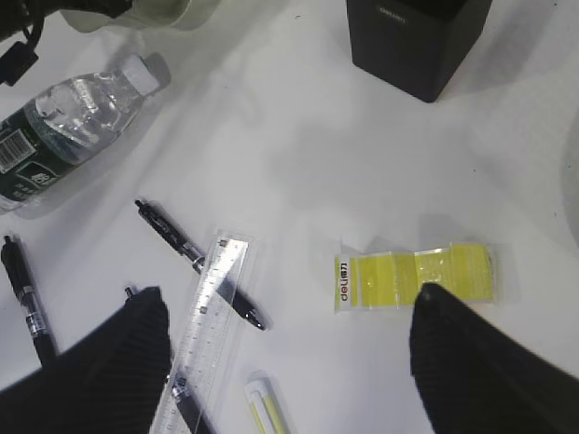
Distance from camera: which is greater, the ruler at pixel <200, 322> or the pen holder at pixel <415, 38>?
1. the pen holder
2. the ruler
2.

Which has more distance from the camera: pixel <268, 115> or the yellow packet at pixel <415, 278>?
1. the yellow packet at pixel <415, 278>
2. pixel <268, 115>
2.

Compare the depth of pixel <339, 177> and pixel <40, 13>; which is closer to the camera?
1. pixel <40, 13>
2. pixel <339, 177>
1.

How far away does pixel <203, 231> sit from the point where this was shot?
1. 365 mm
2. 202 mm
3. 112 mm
1.

